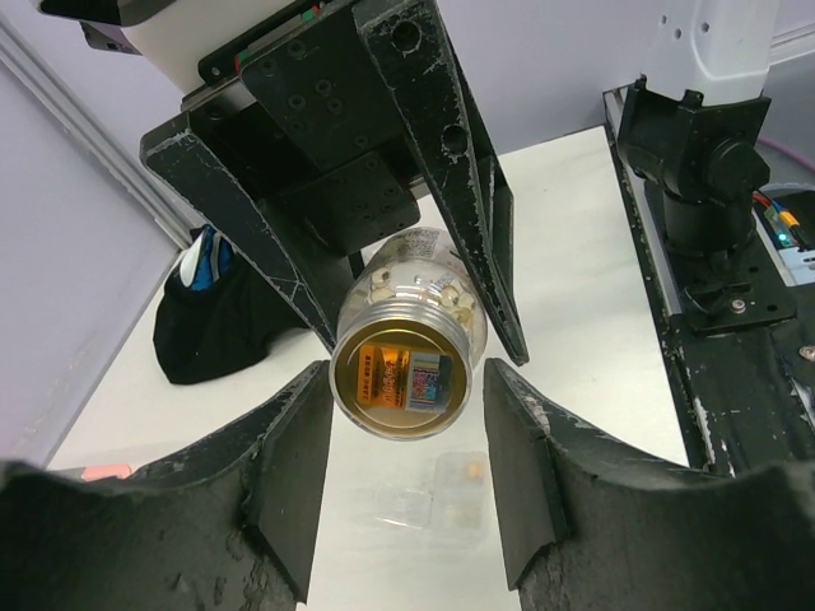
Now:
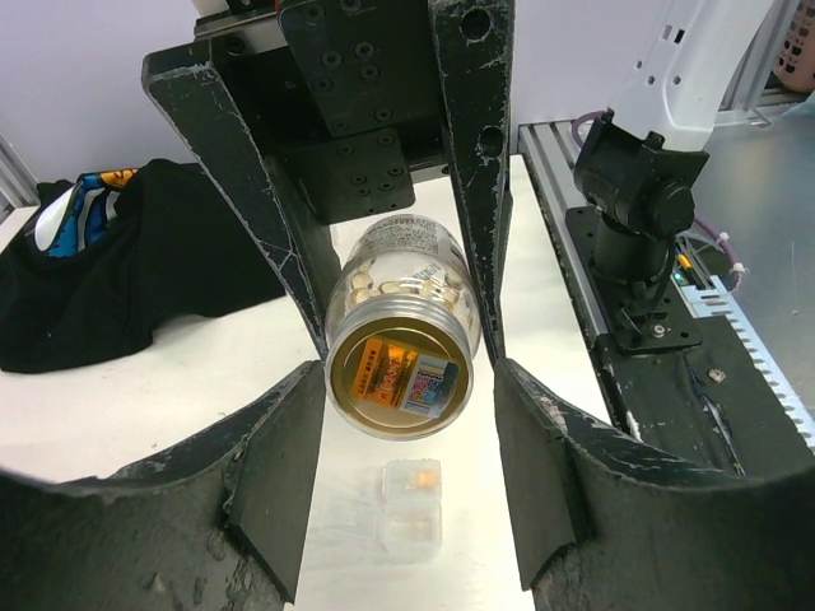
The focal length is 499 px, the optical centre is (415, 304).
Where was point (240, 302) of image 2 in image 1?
hidden
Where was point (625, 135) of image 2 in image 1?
[662, 99]
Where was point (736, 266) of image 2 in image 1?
out of view
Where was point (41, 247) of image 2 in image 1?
[186, 284]
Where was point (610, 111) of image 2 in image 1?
[643, 76]
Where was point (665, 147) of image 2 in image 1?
[705, 103]
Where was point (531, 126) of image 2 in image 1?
[617, 91]
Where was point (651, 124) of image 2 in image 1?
[686, 81]
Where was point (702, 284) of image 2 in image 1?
[809, 244]
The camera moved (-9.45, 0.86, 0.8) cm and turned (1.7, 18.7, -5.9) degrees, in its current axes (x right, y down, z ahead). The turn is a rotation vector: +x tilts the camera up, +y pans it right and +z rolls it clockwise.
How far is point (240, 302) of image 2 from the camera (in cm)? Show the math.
Match in image 1: hidden, so can't triangulate
Estimated depth ≈ 49.5 cm
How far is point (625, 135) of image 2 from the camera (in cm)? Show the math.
Match in image 1: (662, 99)
Lens distortion: small
Corrected for the turn = (662, 99) rotated by (-1.7, -18.7, 5.9) degrees = (497, 151)
Disparity in x = 497 - 625 = -128 px
Pixels from centre = 497 - 415 = 82 px
Depth = (focal length * move right - pixels from centre * move ahead) / disparity = (499 * (-9.45) - 82 * 0.8) / (-128) = (-4715.55 - 65.6) / (-128) = -4781.15 / (-128) = 37.4 cm
